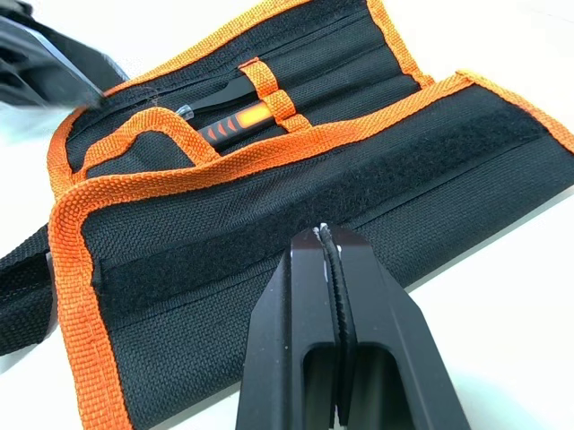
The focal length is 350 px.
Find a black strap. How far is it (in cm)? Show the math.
Location: (24, 272)
Opposite edges: (26, 240), (26, 345)
Apparent size = 345 - 240 = 105 px
Real size ≈ 3.0 cm
Depth = focal length · real size / apparent size = 350 · 3.0 / 105 = 10.0 cm
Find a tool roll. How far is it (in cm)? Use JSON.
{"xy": [182, 205], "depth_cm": 10.9}
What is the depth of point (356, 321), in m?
0.061
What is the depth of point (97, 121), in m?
0.141
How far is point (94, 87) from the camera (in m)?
0.139
